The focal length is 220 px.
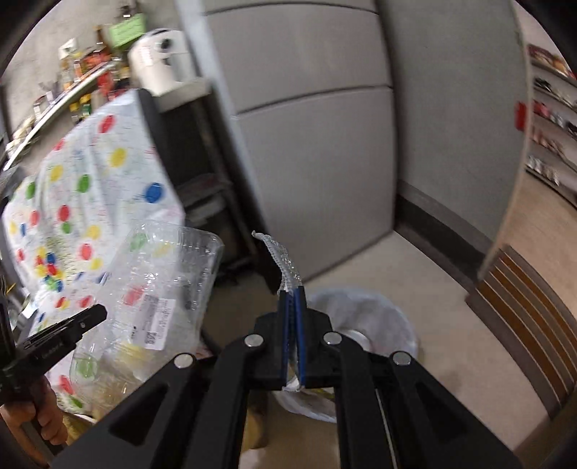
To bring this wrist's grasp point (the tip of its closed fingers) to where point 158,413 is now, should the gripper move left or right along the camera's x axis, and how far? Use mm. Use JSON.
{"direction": "left", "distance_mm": 37}

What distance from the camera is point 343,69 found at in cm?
43.7

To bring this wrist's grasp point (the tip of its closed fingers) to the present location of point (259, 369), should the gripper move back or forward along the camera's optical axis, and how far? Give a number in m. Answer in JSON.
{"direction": "back", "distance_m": 0.062}

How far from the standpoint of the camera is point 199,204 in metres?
0.709

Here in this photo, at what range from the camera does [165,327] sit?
222 mm

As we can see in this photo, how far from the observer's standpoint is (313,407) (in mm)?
295

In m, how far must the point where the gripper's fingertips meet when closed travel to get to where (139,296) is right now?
0.271

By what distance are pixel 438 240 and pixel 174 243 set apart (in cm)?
89.6

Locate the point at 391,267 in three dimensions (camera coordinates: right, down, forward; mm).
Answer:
(396, 90, 778)

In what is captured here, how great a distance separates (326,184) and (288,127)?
20.8cm

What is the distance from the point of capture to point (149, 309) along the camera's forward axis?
0.816ft

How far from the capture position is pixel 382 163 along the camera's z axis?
2.186 ft

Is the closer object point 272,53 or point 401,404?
point 401,404

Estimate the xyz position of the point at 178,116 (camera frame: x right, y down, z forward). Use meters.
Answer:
(-0.316, -0.368, 0.513)

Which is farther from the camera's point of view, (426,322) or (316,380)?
(426,322)

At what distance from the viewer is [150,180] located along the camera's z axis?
1.358 ft

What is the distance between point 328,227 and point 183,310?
1.833 ft

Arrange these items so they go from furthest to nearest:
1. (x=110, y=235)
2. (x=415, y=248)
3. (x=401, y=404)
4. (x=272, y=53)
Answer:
(x=415, y=248), (x=110, y=235), (x=272, y=53), (x=401, y=404)

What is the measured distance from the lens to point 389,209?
0.814 m

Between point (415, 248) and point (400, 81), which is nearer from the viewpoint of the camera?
point (400, 81)

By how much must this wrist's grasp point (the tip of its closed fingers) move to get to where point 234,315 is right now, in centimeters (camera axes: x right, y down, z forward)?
(-20.2, 23.5, 65.9)

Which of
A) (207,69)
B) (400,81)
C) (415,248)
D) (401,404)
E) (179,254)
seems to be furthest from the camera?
(415,248)

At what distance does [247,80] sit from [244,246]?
1.971 feet

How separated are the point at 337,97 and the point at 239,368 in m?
0.605

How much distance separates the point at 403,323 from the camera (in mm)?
355

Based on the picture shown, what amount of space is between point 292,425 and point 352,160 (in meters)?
0.786

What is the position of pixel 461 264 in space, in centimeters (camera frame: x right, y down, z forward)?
(67.3, 8.2, 66.5)
